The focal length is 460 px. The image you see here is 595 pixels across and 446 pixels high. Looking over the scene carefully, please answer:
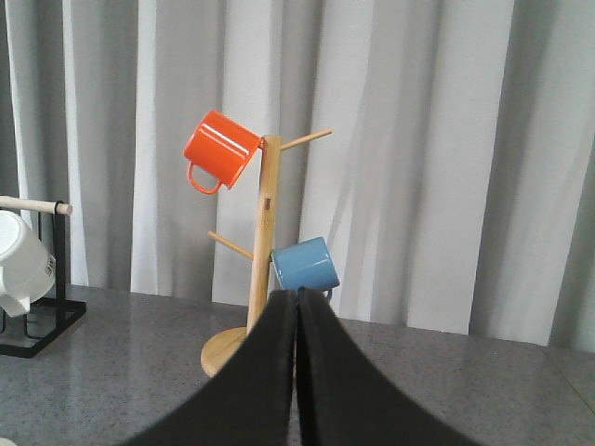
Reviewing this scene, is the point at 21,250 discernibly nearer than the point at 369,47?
Yes

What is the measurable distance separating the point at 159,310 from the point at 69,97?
35.6 cm

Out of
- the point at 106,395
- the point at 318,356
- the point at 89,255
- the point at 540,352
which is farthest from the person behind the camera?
the point at 89,255

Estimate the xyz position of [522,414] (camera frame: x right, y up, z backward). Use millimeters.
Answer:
(266, -236, -538)

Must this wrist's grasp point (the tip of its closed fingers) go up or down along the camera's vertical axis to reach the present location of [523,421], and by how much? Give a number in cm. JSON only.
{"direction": "down", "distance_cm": 20.7}

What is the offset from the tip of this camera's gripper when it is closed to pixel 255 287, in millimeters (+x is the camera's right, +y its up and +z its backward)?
(-52, -62, -452)

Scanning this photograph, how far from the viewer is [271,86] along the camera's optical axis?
0.668m

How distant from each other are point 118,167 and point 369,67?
42.7cm

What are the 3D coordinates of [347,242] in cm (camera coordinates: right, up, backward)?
(8.0, -4.5, -69.4)

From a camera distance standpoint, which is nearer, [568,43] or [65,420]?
[65,420]

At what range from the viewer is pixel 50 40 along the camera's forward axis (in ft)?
2.368

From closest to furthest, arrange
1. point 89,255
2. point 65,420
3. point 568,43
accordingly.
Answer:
1. point 65,420
2. point 568,43
3. point 89,255

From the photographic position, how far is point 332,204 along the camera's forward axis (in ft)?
2.251

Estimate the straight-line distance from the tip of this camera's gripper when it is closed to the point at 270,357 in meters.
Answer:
0.037

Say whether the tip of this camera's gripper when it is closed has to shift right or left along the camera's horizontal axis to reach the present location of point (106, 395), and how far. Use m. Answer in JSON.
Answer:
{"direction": "left", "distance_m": 0.210}

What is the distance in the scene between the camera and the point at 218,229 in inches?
28.38

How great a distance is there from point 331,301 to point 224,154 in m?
0.328

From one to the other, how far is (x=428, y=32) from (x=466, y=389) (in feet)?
1.537

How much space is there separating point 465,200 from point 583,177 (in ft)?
0.506

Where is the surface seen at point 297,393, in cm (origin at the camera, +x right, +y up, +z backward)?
(0.1, -4.0, -10.3)

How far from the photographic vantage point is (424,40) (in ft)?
2.060

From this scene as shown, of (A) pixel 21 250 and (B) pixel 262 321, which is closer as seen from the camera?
(B) pixel 262 321

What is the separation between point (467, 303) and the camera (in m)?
0.698

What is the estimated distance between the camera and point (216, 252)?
74.1cm

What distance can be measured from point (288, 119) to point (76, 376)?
1.440ft

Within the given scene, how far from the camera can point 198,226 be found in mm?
748

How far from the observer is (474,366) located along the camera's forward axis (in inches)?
24.76
